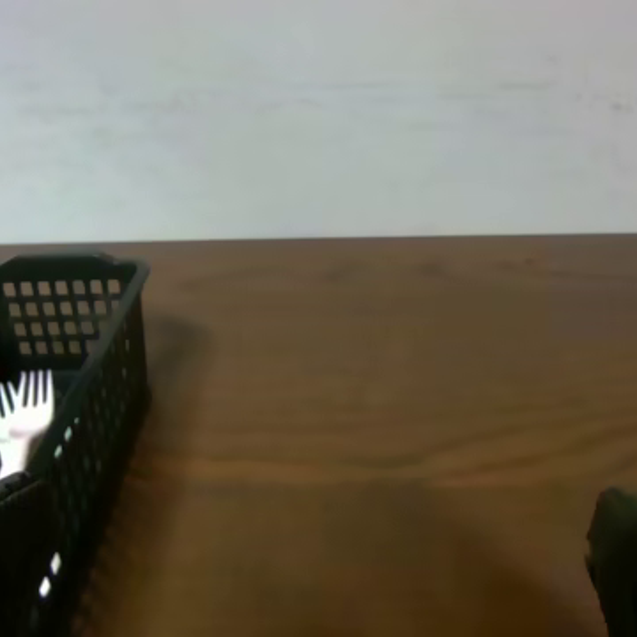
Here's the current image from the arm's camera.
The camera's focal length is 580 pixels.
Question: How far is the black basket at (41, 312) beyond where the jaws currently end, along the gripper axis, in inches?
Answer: 11.4 inches.

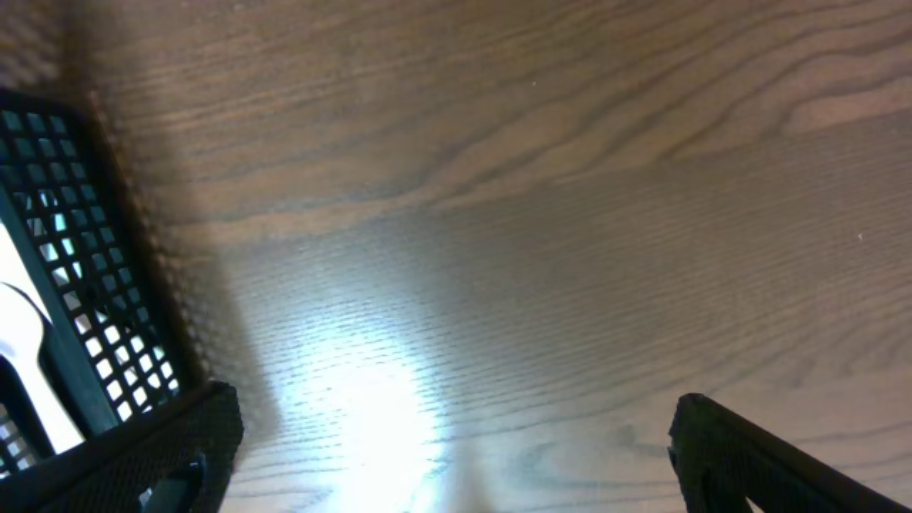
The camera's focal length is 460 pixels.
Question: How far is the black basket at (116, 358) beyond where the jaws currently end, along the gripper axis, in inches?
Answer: 4.9 inches.

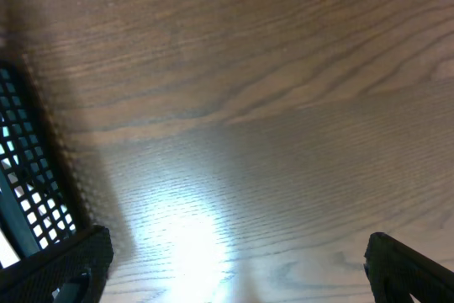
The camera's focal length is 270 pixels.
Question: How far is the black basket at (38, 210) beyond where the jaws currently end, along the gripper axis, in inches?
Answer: 4.9 inches.

